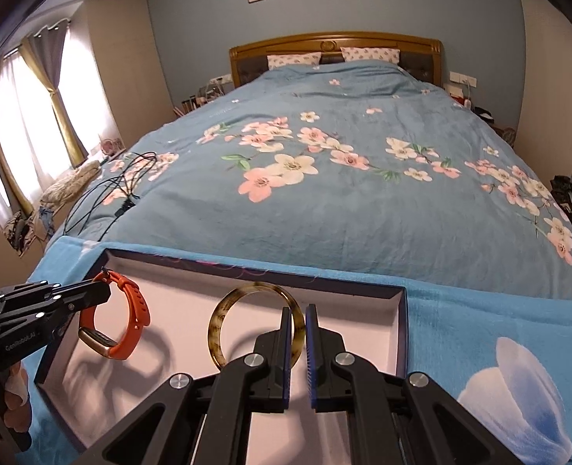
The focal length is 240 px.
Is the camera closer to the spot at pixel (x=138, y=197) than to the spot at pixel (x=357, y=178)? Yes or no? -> No.
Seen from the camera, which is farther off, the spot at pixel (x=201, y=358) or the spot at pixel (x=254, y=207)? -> The spot at pixel (x=254, y=207).
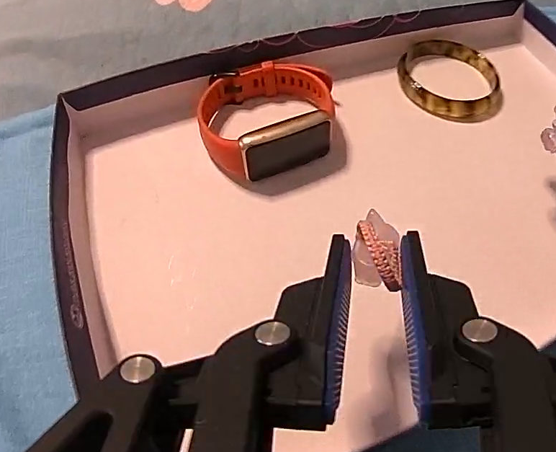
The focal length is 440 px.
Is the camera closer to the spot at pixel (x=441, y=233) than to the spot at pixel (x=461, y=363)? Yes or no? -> No.
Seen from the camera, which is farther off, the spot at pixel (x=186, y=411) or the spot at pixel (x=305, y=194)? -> The spot at pixel (x=305, y=194).
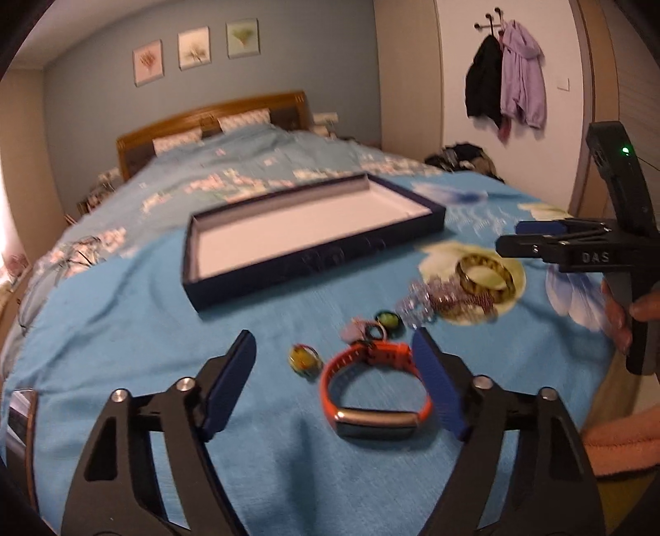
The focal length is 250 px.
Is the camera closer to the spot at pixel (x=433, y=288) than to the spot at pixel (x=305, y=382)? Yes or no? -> No.
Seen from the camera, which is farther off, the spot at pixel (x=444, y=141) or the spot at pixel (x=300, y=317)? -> The spot at pixel (x=444, y=141).
